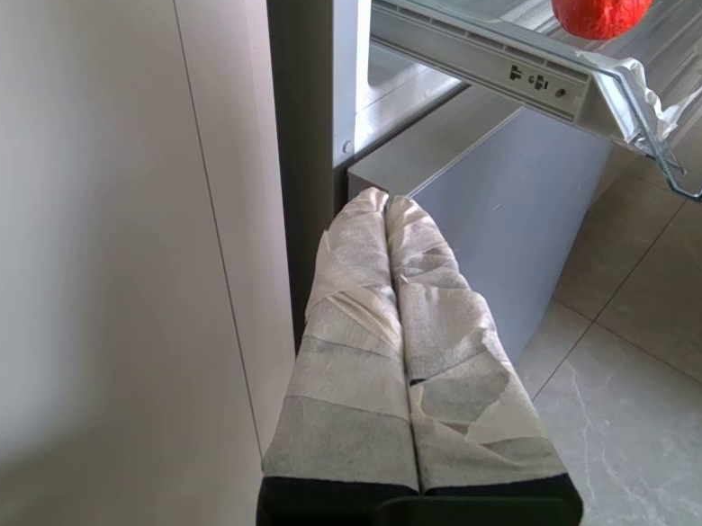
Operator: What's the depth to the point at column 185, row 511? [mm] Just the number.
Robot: 609
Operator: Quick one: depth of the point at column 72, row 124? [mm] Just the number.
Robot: 288
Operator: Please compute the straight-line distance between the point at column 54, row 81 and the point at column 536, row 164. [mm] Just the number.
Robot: 525
